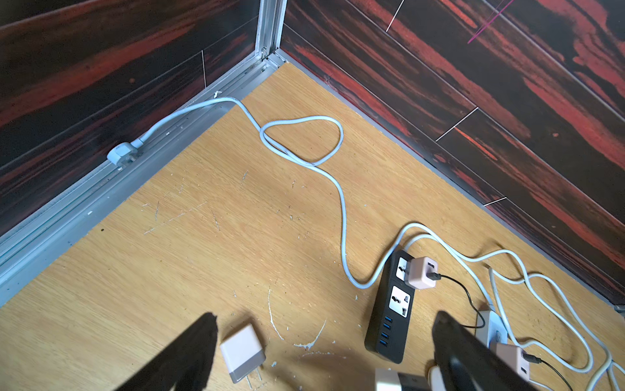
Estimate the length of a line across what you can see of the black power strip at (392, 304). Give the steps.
Actual size ≈ 5.9 cm
Endpoints: (374, 301), (412, 308)
Apparent size = √((412 - 374)² + (308 - 301)²) = 39 px
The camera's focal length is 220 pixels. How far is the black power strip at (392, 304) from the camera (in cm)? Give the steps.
Depth = focal length × actual size / apparent size = 220 × 5.9 / 39 = 33.3 cm
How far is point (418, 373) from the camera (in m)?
0.352
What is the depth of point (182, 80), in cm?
37.8
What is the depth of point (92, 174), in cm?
31.3
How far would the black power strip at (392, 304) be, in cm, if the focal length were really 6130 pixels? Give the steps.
Depth = focal length × actual size / apparent size = 6130 × 5.9 / 39 = 927.4 cm
